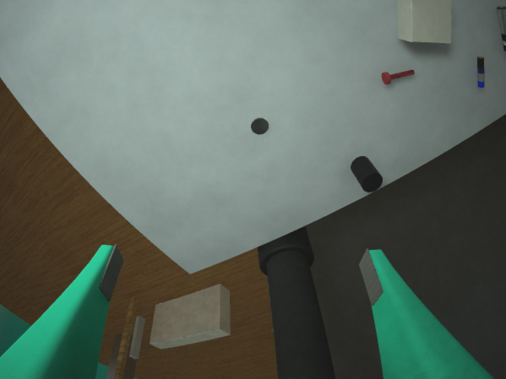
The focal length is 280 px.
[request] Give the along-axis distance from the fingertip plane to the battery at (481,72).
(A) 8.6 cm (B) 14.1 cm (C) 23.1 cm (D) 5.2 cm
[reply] C
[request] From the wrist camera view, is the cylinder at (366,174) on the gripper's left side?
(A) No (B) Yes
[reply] A
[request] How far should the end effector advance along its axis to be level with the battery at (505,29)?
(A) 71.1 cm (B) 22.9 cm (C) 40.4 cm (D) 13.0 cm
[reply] B
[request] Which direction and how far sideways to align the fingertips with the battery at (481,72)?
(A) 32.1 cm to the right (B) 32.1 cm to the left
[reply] A
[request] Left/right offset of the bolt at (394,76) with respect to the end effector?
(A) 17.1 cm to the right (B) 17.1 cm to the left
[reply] A
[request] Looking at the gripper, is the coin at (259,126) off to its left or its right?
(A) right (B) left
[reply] A
